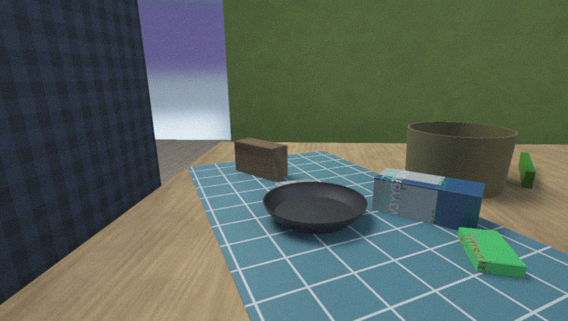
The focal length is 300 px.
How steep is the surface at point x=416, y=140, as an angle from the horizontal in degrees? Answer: 88°
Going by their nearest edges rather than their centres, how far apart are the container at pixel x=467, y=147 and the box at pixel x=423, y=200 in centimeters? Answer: 5 cm
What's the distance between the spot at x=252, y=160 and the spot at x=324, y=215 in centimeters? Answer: 18 cm
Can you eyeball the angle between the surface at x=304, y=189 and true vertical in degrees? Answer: 38°
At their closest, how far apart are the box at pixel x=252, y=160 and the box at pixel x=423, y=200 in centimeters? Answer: 15 cm
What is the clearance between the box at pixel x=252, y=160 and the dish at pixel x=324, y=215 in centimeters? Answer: 7 cm
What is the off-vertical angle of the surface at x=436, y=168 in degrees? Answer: 2°
